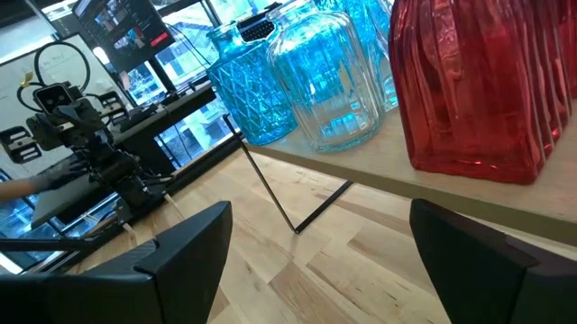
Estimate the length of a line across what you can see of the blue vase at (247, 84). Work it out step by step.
Actual size ≈ 10.9 cm
Edge pixels: (226, 25), (268, 143)
Size in the image = sqrt((268 - 226)^2 + (143 - 25)^2) = 125 px
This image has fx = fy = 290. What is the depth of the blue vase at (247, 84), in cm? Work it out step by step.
Depth = focal length * actual size / size in the image = 290 * 10.9 / 125 = 25.3 cm
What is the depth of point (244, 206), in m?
0.51
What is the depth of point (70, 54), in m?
2.62
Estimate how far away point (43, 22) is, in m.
2.79
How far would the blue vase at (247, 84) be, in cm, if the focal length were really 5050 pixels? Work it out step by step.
Depth = focal length * actual size / size in the image = 5050 * 10.9 / 125 = 440.4 cm
